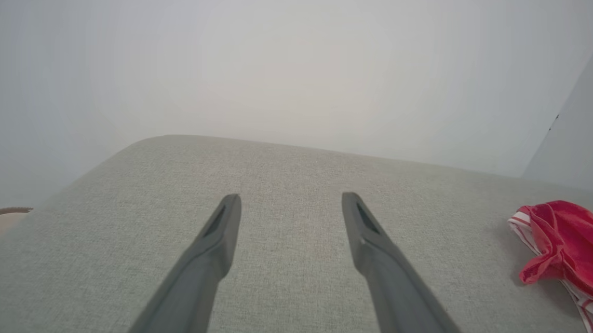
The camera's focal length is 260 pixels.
1. Is the spot at 150,236 less than 48 centimeters from the camera?
A) No B) Yes
B
2. What's the depth to the spot at 231,75?
A) 62 centimeters B) 93 centimeters
A
3. Give the depth of the spot at 353,79 relative to the camera.
A) 290 centimeters B) 63 centimeters C) 105 centimeters D) 174 centimeters
B
4. Quick one: depth of the spot at 536,117?
A) 8 centimeters B) 33 centimeters C) 67 centimeters D) 16 centimeters
C
5. Give me the range from the camera to the spot at 200,261.
A) 4 centimeters B) 7 centimeters C) 3 centimeters D) 12 centimeters
B
6. how far apart the spot at 150,236 and the spot at 97,9
A) 31 centimeters B) 59 centimeters
B
7. dist the spot at 231,75 to the spot at 536,117?
A) 83 centimeters B) 146 centimeters
A
